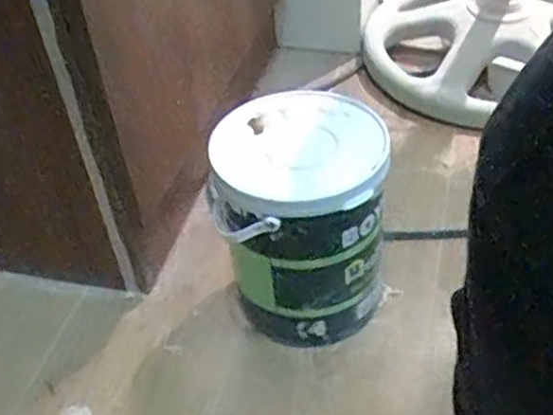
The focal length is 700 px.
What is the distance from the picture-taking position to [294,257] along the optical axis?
2.200ft

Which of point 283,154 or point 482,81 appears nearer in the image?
point 283,154

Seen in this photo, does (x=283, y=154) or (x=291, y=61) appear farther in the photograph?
(x=291, y=61)

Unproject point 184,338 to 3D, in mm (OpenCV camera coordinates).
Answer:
(-102, 146, 783)

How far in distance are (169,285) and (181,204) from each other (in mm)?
113

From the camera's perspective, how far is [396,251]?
0.878 metres

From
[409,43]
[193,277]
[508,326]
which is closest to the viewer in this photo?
[508,326]

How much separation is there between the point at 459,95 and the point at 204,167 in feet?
1.379

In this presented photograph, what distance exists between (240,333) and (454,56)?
605 millimetres

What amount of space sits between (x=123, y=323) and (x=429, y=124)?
553 millimetres

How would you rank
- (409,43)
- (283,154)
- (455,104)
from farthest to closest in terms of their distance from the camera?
(409,43), (455,104), (283,154)

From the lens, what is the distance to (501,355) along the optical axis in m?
0.347

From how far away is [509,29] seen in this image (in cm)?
112.4

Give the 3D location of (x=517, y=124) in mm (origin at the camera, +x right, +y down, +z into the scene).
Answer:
(112, -39, 323)

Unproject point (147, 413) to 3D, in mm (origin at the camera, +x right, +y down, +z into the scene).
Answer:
(-131, 208, 714)

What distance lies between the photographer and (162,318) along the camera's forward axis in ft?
2.646

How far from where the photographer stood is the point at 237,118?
71.3 centimetres

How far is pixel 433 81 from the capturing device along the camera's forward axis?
43.59 inches

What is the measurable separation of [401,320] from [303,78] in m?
0.563

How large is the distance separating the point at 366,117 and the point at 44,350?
0.440m

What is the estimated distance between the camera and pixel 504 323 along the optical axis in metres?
0.345

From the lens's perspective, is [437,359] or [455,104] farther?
[455,104]

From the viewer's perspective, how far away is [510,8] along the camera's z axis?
1.132m
